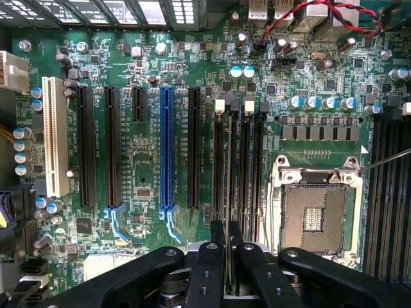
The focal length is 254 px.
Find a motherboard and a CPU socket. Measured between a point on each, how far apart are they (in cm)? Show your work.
Motherboard: pixel (148, 160), depth ≈ 19.8 cm
CPU socket: pixel (314, 211), depth ≈ 20.2 cm
Difference across the image ≈ 13.8 cm
Depth difference = 20.2 - 19.8 = 0.4 cm
Distance = √(difference across the image² + depth difference²) = √(13.8² + 0.4²) = 13.8 cm
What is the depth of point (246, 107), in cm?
17.5
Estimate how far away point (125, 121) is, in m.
0.19
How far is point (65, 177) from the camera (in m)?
0.19
